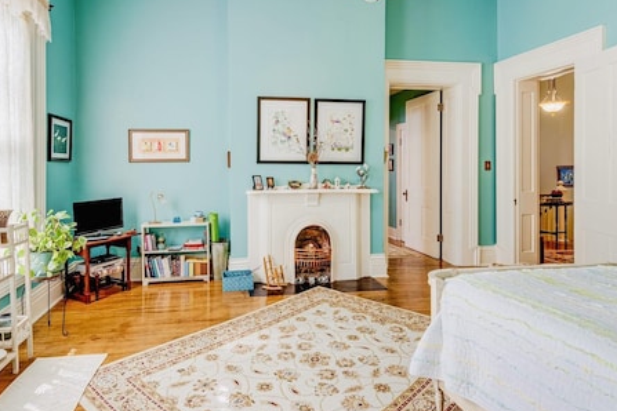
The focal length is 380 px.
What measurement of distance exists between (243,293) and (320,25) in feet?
9.72

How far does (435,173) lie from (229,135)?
291 centimetres

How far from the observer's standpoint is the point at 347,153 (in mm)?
4335

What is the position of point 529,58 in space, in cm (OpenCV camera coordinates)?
(242, -164, 434)

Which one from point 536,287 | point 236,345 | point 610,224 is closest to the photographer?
point 536,287

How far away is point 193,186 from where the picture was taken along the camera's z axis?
4357mm

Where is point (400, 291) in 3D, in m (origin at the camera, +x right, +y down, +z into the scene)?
(0.91, 0.85, 4.06)

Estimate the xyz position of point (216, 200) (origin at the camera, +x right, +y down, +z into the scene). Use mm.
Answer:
(-1099, -66, 4435)

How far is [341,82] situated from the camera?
4.21 meters

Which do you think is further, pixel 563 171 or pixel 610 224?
pixel 563 171

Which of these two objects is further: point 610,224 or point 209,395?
point 610,224

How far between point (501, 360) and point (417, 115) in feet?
15.9

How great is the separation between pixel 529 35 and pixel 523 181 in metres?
1.68

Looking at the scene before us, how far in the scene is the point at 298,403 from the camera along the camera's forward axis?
2136 mm

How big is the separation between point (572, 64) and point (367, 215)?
2.49 m

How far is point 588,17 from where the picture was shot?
3680mm

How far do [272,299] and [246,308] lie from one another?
0.32 meters

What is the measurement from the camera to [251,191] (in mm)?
4004

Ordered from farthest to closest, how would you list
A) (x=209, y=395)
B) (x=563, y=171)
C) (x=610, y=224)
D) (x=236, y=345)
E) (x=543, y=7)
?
1. (x=563, y=171)
2. (x=543, y=7)
3. (x=610, y=224)
4. (x=236, y=345)
5. (x=209, y=395)

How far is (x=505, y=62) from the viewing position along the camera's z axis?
464cm

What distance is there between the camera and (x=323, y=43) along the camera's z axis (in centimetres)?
411

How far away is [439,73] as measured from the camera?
15.6ft

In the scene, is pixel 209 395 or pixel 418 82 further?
pixel 418 82
